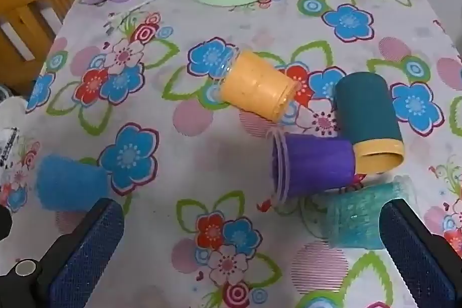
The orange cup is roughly 8 cm across.
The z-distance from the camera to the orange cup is 34 cm.
